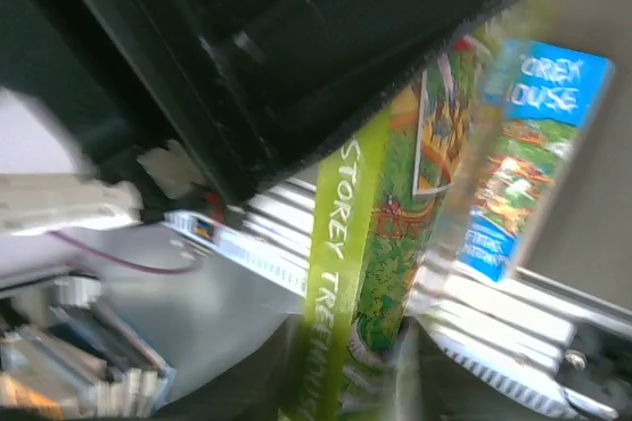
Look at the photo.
Query: Sideways distance, fingertips to the book seen at (550, 92)? Tell me briefly.
Result: Close to 0.157 metres right.
Query: Distance from the jaw tips to the book seen at (550, 92) along the approach axis? Tell me briefly.
Result: Around 0.258 metres forward.
